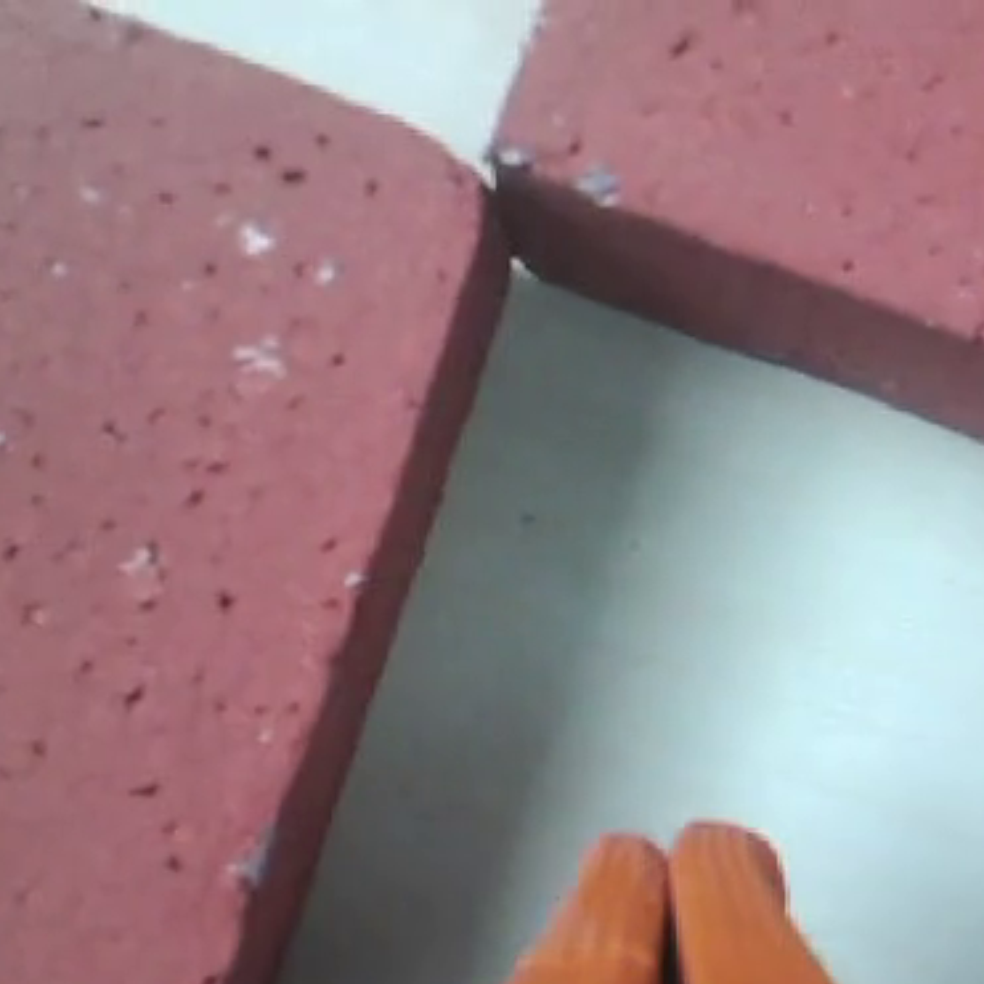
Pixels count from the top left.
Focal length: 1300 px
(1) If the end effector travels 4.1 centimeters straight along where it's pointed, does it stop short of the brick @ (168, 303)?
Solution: no
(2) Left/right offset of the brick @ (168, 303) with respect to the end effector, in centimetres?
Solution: 4.9 centimeters left
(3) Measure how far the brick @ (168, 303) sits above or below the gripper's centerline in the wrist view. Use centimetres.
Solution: 5.3 centimeters up
